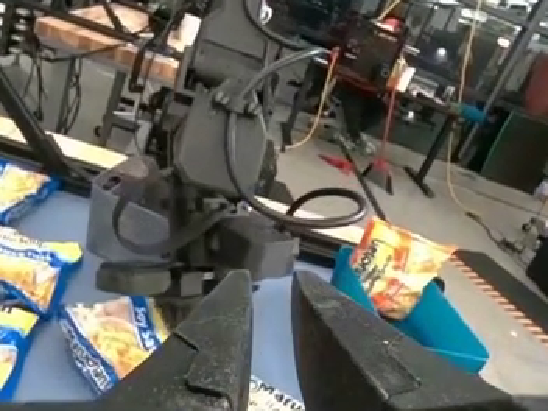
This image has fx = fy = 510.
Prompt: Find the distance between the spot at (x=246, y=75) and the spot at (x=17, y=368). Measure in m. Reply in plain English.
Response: The segment joining the spot at (x=246, y=75) and the spot at (x=17, y=368) has a length of 0.285 m.

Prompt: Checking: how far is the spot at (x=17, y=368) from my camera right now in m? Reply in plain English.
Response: The z-distance from the camera to the spot at (x=17, y=368) is 0.361 m.

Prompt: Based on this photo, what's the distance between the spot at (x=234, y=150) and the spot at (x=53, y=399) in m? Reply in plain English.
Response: The distance separating the spot at (x=234, y=150) and the spot at (x=53, y=399) is roughly 0.231 m.

